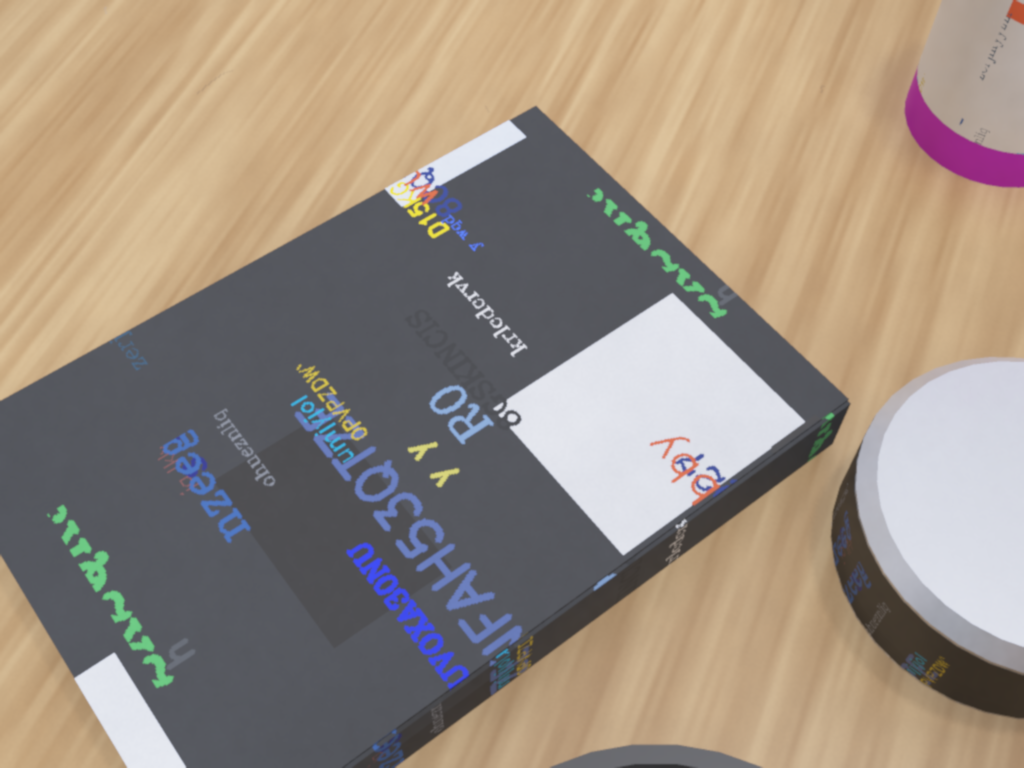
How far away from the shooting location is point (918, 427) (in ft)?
0.997

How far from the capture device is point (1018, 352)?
1.176 feet

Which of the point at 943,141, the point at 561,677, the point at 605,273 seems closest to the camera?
the point at 561,677

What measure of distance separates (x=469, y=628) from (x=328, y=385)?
7.6 cm

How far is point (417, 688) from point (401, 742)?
0.013 metres

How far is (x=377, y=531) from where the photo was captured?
0.302 metres

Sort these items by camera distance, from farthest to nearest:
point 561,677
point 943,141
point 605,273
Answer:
point 943,141
point 605,273
point 561,677

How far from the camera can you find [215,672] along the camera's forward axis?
0.283 metres

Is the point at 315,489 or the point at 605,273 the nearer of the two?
the point at 315,489

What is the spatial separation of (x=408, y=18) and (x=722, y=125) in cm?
11.4

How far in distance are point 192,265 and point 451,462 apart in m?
0.114

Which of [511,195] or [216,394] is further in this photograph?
[511,195]

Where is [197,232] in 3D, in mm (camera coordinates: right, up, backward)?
(-95, 46, -379)

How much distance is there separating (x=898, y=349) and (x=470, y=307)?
0.123 metres

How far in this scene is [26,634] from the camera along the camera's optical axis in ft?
1.018

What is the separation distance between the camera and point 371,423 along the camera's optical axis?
31.8cm

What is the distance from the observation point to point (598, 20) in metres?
0.431

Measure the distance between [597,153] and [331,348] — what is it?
0.390ft

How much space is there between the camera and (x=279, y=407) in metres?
0.321

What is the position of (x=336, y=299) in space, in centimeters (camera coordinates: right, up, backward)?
(-4.7, 2.3, -33.9)

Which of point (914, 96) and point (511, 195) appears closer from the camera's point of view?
point (511, 195)

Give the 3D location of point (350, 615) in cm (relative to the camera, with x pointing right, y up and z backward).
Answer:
(-3.7, -5.3, -29.1)

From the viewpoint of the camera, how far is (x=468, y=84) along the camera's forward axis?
0.414 m
